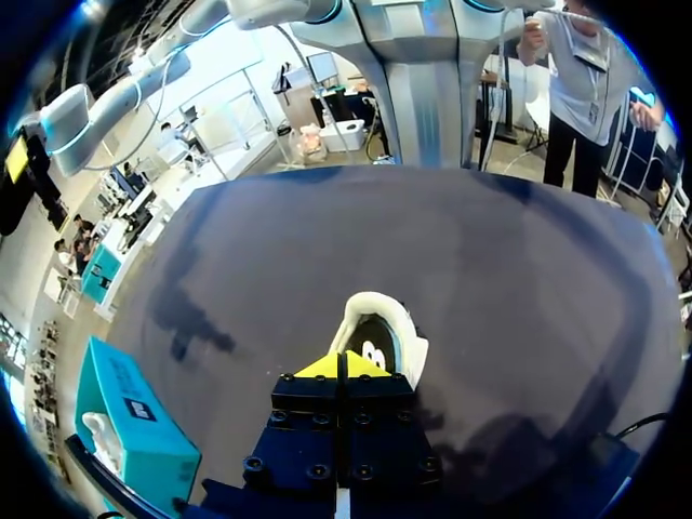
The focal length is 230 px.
**How far is the point at (453, 425) from the point at (337, 185), in centimetres?**
46.4 centimeters

**Relative to the camera, is the point at (274, 322) farther off than the point at (337, 185)?**
Nope

**Say the depth of the point at (199, 358). In centimetres, please.**
31.2 centimeters

**From the camera's point of view, which is nearer: the point at (429, 437) or the point at (348, 81)?**
The point at (429, 437)

**From this vantage point, how far off is the point at (305, 163), in centimetres?**
215.5 centimeters

**Along the viewing direction, how far away is the point at (453, 425), in centimetres?**
18.0 centimeters

**For the log: distance between the point at (348, 81) and the point at (429, 437), in centimetres?**
301.4 centimeters

**What is the distance between the point at (274, 322) and the point at (199, 358), measured point to point, in centimetres?**
16.5 centimeters

